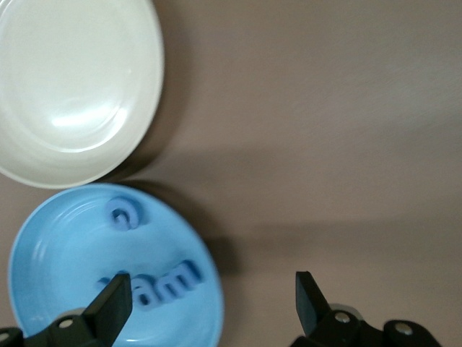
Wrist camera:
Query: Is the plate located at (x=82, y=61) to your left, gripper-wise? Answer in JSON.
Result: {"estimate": true}
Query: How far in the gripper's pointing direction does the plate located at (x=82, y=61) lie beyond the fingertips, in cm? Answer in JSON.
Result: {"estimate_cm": 9}
